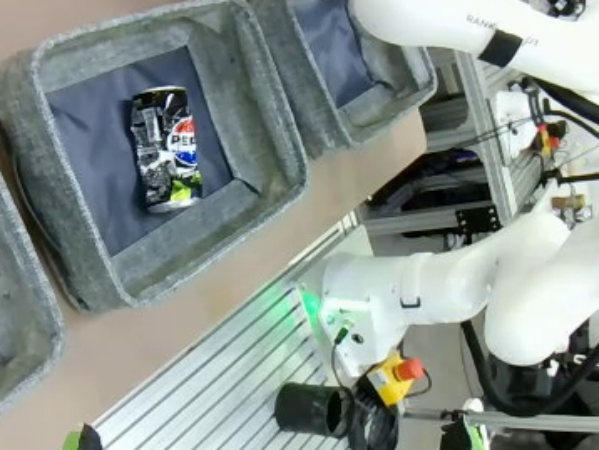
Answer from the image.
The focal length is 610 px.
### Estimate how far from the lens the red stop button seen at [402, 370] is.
1057 mm

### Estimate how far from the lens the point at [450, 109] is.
2059 mm

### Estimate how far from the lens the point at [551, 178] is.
2386 mm

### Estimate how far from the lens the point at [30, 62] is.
387 mm

